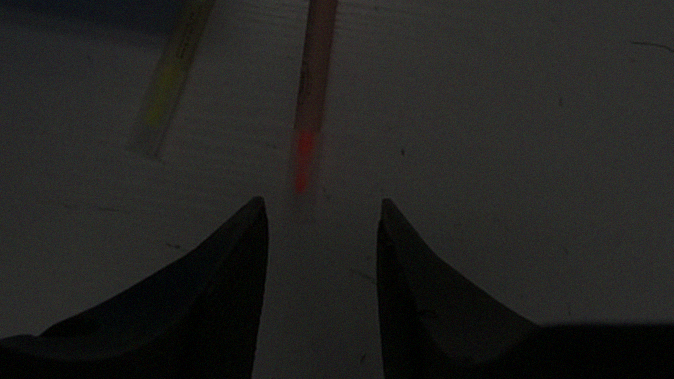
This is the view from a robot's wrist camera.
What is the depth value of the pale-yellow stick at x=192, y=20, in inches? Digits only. 10.0
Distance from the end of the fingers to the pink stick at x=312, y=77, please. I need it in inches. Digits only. 4.8
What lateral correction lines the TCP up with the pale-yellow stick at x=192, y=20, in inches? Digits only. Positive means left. 2.2
